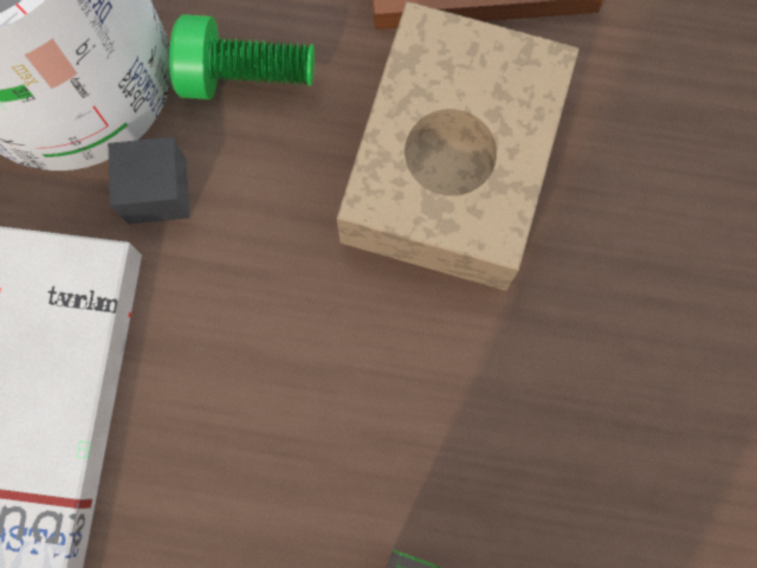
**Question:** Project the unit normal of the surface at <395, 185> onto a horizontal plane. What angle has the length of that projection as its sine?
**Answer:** 0 degrees

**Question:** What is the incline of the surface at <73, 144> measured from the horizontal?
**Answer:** 90 degrees

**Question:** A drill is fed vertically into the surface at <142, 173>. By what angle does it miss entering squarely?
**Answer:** 0 degrees

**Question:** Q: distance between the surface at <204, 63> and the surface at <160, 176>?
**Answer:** 3 cm

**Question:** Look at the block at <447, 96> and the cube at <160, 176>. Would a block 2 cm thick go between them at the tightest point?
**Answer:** yes

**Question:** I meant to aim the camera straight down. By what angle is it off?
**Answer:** 13 degrees

